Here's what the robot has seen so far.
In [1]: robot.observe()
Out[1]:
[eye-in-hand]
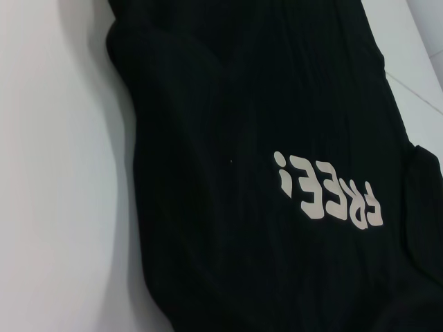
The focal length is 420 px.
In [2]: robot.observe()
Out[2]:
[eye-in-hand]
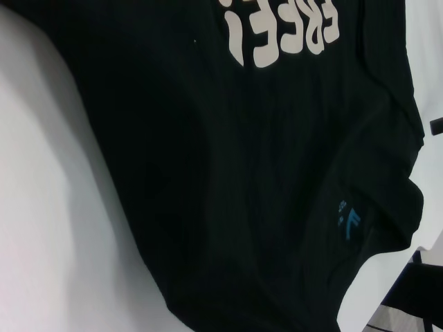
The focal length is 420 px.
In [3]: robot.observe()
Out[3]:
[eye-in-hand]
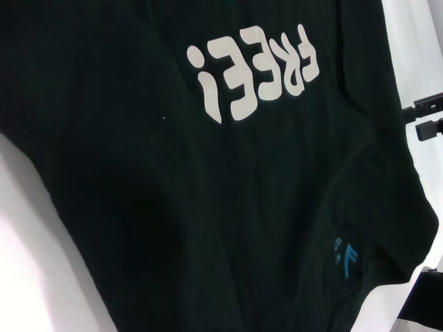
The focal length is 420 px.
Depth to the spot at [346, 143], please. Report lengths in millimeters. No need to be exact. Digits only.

370

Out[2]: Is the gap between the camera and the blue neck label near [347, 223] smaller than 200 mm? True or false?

false

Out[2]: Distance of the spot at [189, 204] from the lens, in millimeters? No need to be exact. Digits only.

172

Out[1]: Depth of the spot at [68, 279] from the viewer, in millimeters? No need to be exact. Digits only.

173

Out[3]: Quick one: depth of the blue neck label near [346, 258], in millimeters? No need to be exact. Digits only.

335

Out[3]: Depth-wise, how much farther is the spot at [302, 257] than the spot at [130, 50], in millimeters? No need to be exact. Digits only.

79

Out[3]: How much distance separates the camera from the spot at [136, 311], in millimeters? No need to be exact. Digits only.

176

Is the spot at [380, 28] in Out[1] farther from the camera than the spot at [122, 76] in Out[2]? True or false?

true

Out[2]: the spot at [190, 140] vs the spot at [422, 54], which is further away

spot at [422, 54]

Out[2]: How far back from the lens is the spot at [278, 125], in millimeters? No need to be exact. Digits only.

273

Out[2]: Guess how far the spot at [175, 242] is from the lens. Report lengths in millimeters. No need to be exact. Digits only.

175

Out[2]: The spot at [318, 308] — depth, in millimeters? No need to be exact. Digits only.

282

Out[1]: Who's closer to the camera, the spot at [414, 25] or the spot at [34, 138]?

spot at [34, 138]

